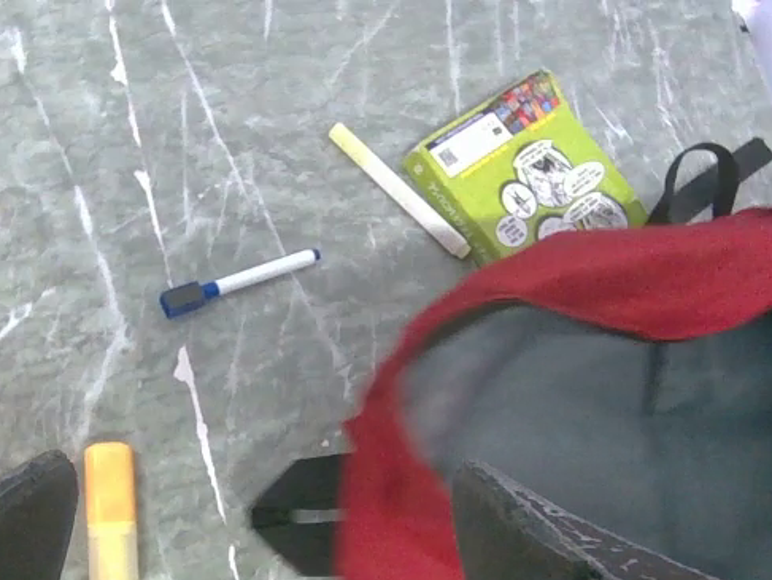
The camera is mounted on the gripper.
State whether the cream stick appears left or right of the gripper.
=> right
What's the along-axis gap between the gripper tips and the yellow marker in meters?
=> 0.060 m
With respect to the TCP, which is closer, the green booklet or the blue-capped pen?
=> the blue-capped pen
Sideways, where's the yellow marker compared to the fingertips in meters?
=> left 0.080 m
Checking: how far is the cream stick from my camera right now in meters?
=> 0.456 m
